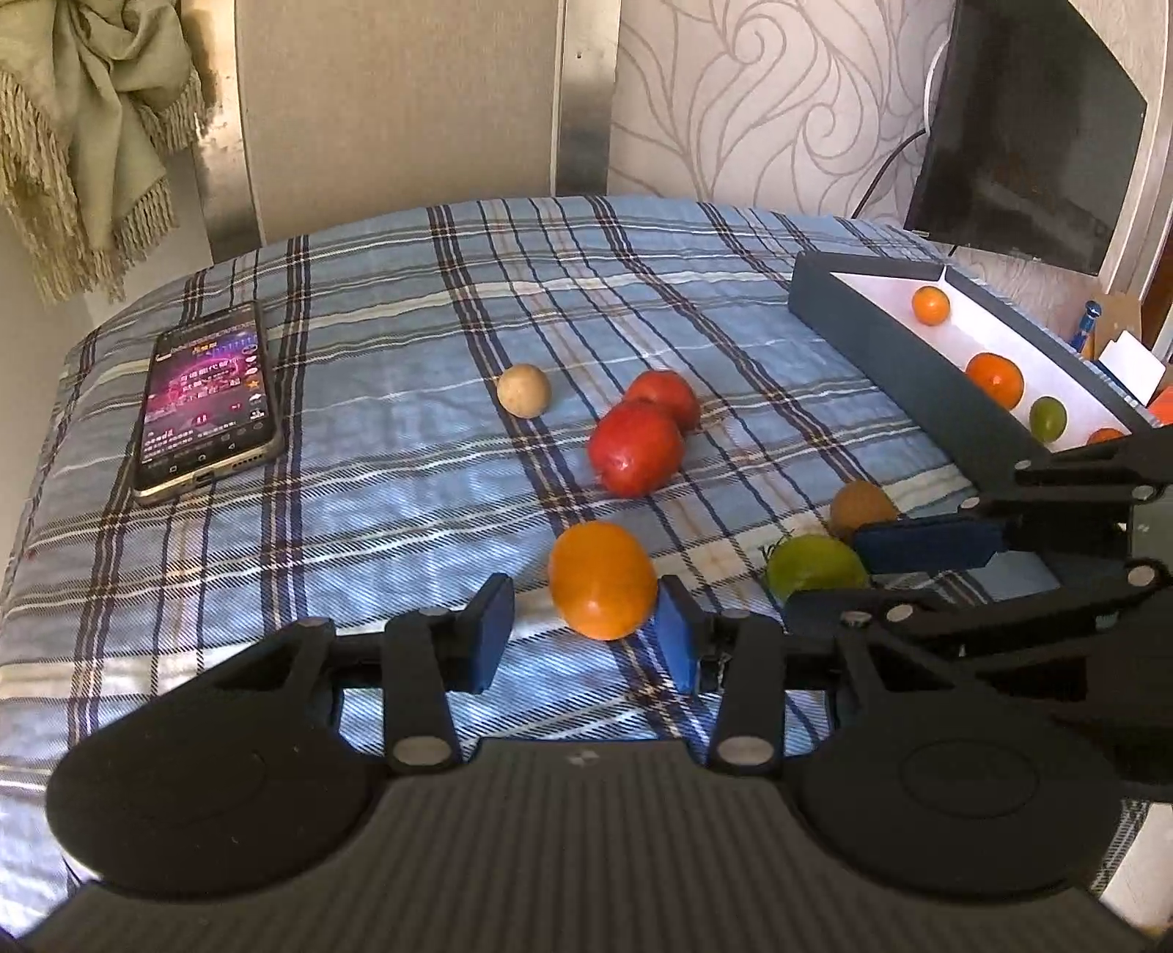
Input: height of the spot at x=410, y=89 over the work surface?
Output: 11.4 cm
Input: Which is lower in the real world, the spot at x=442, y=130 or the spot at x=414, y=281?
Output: The spot at x=414, y=281
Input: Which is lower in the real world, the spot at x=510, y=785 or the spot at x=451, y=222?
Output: The spot at x=451, y=222
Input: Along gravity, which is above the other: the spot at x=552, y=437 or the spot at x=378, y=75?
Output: The spot at x=378, y=75
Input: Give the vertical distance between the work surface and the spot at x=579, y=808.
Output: 8.7 cm
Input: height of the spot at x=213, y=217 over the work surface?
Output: 3.1 cm
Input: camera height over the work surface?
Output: 14.9 cm
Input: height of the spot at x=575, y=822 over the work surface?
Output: 8.8 cm
